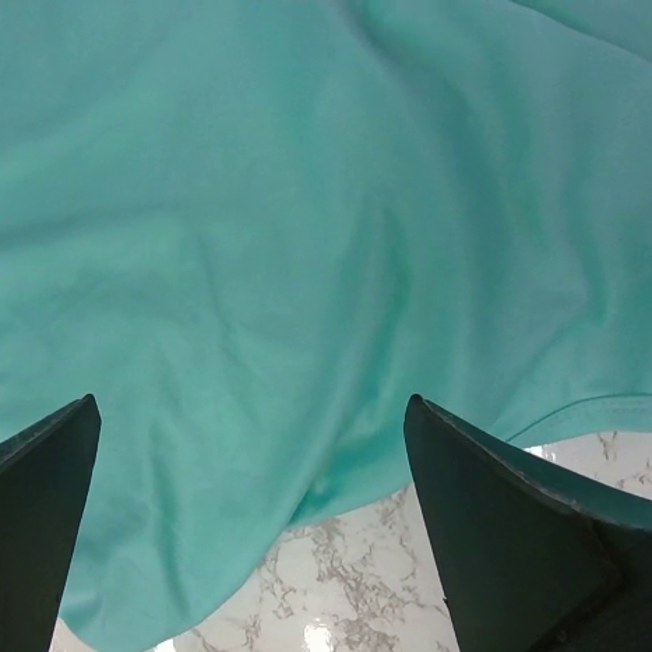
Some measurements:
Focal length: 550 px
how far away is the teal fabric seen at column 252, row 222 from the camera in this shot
About 27.8cm
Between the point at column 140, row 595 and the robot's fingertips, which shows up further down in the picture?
The point at column 140, row 595
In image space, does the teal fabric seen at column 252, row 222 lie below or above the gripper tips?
Above
